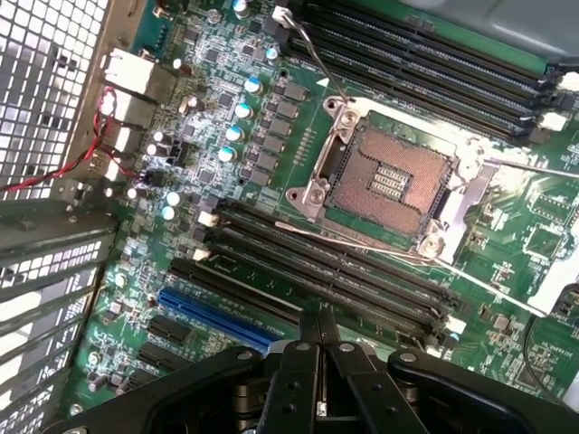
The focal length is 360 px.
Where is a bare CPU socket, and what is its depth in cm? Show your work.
Location: (398, 181)
Endpoints: (342, 162), (439, 201)
Span in the image = sqrt((439 - 342)^2 + (201 - 162)^2) = 105 px
Actual span ≈ 5.8 cm
Distance = focal length * actual span / span in the image = 360 * 5.8 / 105 = 19.9 cm
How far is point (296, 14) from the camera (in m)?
0.188
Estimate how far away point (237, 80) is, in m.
0.206
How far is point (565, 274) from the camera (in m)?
0.143
